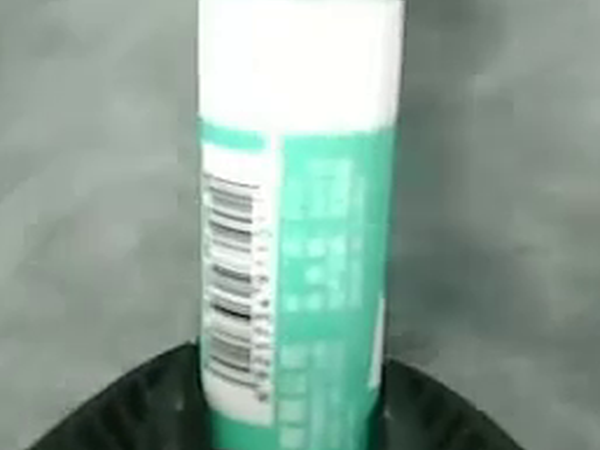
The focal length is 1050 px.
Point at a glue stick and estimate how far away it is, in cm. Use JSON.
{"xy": [297, 61], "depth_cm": 10.0}
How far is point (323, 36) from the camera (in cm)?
9.9
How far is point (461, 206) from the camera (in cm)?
12.8
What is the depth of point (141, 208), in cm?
12.7
